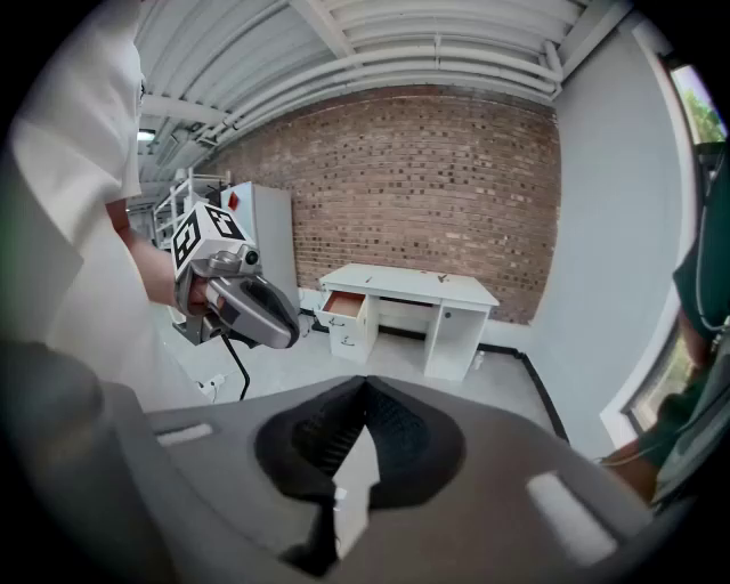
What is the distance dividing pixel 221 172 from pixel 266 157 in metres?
1.22

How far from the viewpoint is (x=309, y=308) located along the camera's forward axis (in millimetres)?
2195

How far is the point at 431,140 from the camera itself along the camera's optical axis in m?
1.17

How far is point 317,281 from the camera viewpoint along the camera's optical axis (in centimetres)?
202.4

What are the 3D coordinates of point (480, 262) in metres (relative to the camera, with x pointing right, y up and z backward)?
(1.046, 0.246, -1.376)

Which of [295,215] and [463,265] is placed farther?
[295,215]

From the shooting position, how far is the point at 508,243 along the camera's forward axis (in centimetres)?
123.4

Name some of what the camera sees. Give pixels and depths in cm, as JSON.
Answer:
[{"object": "desk", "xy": [410, 285], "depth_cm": 116.7}, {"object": "open drawer", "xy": [341, 305], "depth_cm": 136.2}]

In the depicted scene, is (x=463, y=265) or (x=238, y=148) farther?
(x=238, y=148)

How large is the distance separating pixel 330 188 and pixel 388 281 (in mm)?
1179

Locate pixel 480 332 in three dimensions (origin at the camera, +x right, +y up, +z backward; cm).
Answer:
(80.1, -29.5, -104.3)

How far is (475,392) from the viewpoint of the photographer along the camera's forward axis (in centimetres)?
111.3

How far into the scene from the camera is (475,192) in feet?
3.95

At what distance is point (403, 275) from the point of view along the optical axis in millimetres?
1402

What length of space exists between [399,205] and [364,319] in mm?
1063

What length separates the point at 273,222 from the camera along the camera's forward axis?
1562 millimetres

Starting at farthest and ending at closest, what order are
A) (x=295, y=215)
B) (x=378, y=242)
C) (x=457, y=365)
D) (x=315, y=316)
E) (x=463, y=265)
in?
(x=315, y=316), (x=295, y=215), (x=378, y=242), (x=463, y=265), (x=457, y=365)

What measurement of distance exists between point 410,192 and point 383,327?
1.39 m
